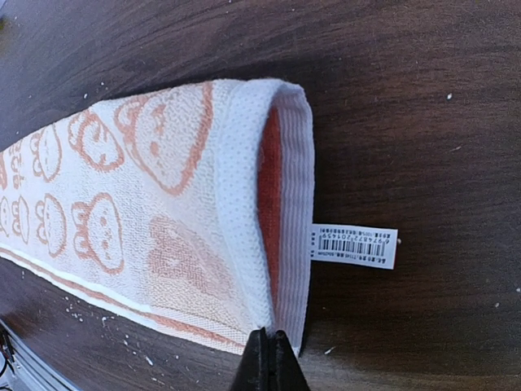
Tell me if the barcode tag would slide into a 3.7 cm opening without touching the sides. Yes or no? yes
